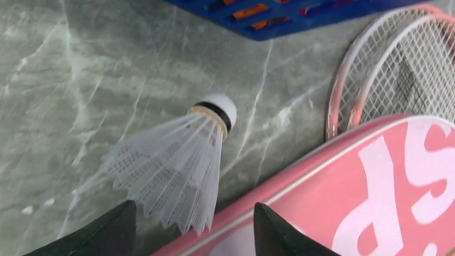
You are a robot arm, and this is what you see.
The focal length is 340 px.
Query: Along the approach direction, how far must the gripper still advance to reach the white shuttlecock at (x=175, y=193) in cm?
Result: 3.5 cm
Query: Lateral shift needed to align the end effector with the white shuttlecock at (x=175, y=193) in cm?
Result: left 1.3 cm
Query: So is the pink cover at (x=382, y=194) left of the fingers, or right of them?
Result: right
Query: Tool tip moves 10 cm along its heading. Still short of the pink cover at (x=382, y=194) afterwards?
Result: nope
